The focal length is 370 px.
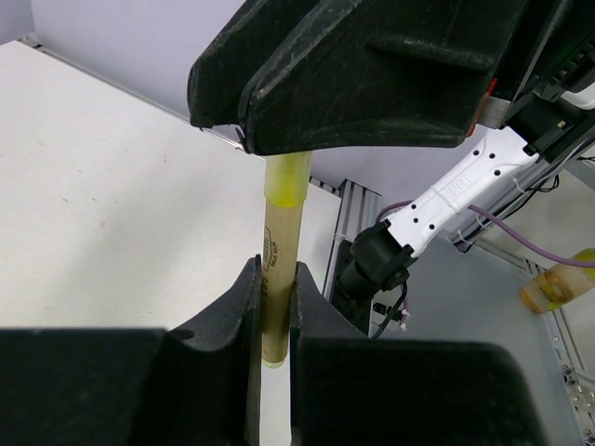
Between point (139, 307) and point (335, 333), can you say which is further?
point (139, 307)

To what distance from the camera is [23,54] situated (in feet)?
2.182

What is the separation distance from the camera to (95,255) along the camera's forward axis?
47.5 centimetres

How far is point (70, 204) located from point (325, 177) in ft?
1.647

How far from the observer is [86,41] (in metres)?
0.720

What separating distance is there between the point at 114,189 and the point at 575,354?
3.073 ft

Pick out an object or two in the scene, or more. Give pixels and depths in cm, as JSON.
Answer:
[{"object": "yellow pen", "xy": [277, 269], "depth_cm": 11.7}, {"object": "pale yellowish pen cap", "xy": [287, 178], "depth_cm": 9.9}]

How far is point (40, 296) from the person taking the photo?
16.44 inches

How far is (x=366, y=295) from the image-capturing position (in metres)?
0.557

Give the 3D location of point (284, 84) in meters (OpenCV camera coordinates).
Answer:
(-0.002, -0.026, 0.067)

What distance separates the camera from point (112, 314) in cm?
43.7

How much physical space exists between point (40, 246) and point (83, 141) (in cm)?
21.3

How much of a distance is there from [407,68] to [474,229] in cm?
79.6

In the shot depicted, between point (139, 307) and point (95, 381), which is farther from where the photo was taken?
point (139, 307)

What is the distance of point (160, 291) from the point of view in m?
0.480

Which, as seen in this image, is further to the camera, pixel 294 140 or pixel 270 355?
pixel 270 355

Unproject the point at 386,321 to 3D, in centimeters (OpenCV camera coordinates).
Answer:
(12.7, 13.6, 51.3)

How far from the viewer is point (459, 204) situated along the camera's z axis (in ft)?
1.501
